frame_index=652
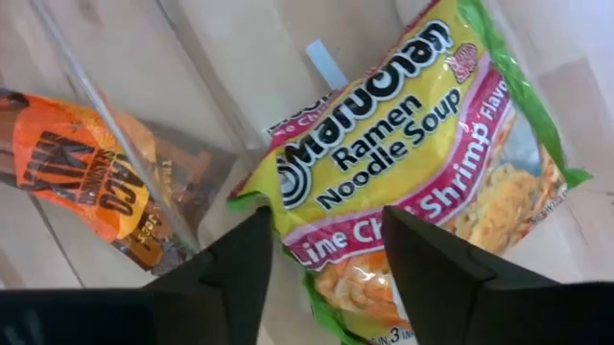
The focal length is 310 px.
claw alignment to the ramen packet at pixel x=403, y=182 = Right 3cm; up 1cm.
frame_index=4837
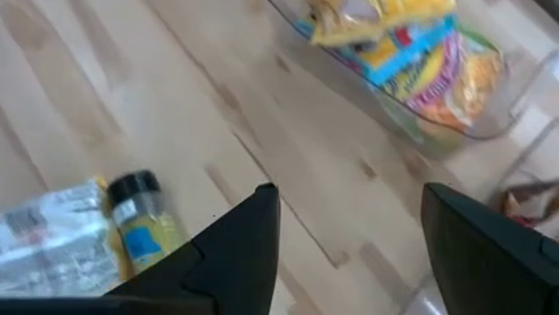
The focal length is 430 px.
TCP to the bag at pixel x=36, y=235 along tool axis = 21cm.
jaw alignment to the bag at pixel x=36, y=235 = Left 25cm; down 15cm.
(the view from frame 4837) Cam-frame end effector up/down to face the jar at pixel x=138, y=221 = Down.
